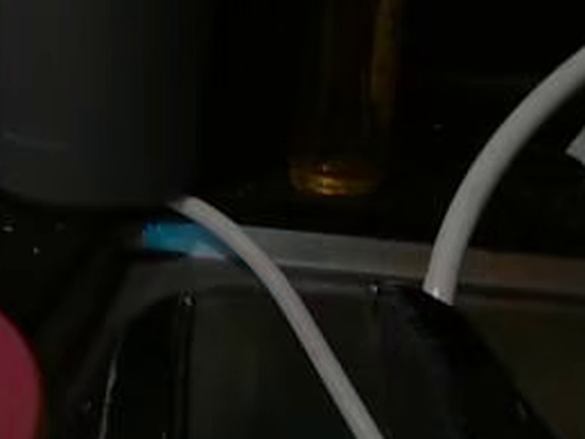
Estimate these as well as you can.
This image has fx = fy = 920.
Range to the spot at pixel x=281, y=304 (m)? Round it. 0.45
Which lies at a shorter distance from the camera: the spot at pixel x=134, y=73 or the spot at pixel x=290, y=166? spot at pixel x=134, y=73
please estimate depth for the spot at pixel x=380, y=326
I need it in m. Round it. 0.11
